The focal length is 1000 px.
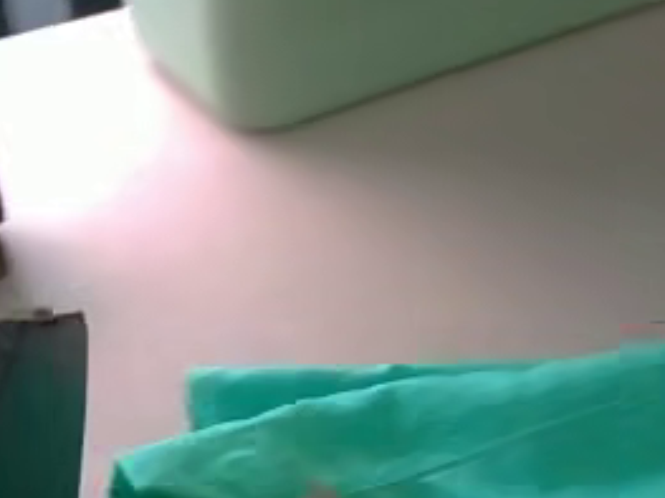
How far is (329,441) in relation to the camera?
0.593 feet

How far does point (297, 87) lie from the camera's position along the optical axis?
31.3cm

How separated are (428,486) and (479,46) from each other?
0.204 m

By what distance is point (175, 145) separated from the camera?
1.043 ft

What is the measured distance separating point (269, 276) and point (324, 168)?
0.179ft

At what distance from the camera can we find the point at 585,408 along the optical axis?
0.187m

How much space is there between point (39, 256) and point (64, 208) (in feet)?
0.082

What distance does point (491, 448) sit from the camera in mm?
180

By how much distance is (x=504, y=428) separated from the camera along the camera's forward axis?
0.184 metres

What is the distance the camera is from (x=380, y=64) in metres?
0.321

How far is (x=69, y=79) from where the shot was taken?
1.176 feet

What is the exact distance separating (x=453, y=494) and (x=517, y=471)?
16 millimetres

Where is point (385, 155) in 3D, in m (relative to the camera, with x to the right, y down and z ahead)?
(0.016, -0.028, 0.306)

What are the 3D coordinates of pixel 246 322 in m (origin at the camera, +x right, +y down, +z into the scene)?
(-0.021, 0.018, 0.242)

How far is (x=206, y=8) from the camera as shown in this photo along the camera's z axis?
29.5cm

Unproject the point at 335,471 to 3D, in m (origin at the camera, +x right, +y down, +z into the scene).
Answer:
(0.000, 0.038, 0.171)

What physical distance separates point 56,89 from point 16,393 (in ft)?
0.972
